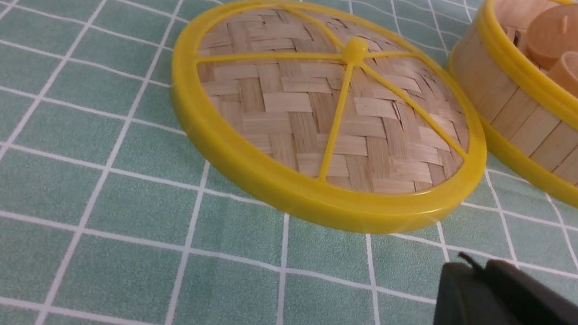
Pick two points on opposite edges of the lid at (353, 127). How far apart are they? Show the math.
Actual span: about 20.9 cm
Opposite edges: (173, 55), (481, 178)
Span in the image = sqrt((481 - 173)^2 + (178 - 55)^2) = 332 px
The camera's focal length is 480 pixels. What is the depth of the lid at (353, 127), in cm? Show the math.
Distance from the camera = focal length * actual span / span in the image = 480 * 20.9 / 332 = 30.2 cm
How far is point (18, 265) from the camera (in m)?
0.201
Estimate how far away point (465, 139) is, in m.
0.330
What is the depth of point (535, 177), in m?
0.347
